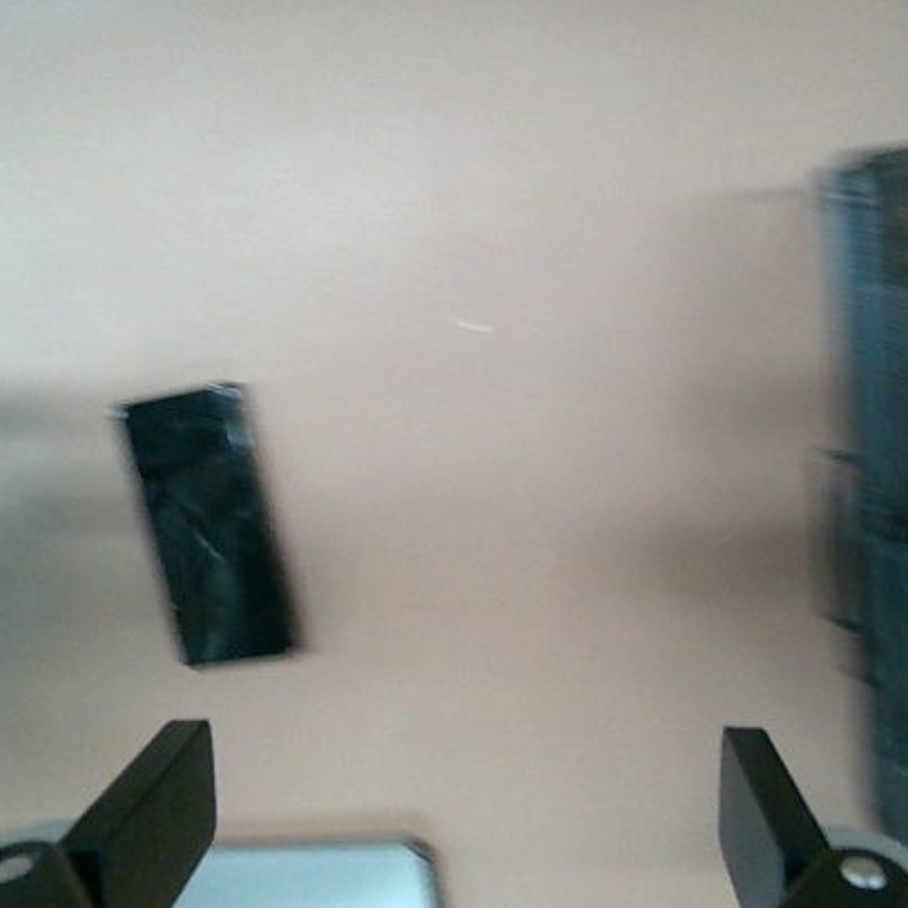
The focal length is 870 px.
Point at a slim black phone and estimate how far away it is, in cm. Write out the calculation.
Pixel: (208, 527)
Edge pixels: (177, 393), (242, 660)
Size in pixels = sqrt((242 - 177)^2 + (660 - 393)^2) = 275 px
Real size ≈ 15.6 cm
Depth = focal length * real size / size in pixels = 870 * 15.6 / 275 = 49.4 cm
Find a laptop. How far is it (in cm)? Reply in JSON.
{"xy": [315, 906], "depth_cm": 51.6}
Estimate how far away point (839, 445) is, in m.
0.427
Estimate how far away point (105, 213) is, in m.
0.463
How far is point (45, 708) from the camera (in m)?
0.527
